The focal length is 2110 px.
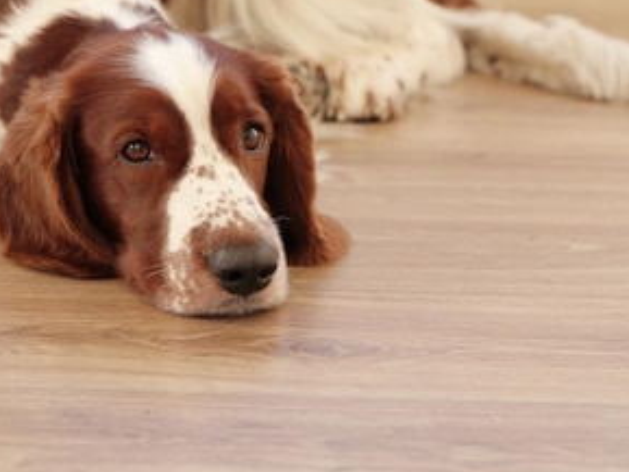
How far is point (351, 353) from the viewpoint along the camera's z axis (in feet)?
7.02

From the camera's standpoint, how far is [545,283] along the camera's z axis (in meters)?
2.36

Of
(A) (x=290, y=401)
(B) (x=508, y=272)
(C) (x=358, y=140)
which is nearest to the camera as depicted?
(A) (x=290, y=401)

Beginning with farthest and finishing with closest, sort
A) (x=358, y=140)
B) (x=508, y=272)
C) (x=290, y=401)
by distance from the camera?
(x=358, y=140), (x=508, y=272), (x=290, y=401)

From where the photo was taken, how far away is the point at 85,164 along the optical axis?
2271 millimetres

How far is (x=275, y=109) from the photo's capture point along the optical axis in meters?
2.37

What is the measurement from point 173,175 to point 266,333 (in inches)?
7.6

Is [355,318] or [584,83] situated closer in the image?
[355,318]

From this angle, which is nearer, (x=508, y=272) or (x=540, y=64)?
(x=508, y=272)

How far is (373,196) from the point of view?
264cm

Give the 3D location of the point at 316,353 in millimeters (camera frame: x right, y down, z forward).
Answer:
(2, 119, 2137)

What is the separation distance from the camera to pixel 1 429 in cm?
193

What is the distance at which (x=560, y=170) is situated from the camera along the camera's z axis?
2.76 metres

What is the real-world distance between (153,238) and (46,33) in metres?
0.33

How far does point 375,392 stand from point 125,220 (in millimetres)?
378

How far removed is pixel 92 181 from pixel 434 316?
395mm

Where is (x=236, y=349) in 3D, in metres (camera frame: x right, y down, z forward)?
(-0.08, 0.11, 2.14)

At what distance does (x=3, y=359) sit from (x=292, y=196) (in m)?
0.44

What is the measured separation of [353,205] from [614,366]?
0.56 metres

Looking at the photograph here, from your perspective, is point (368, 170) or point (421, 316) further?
point (368, 170)

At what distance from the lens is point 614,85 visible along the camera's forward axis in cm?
308

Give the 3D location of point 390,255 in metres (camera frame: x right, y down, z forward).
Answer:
(0.09, 0.02, 2.43)

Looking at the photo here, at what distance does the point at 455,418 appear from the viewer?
6.54ft
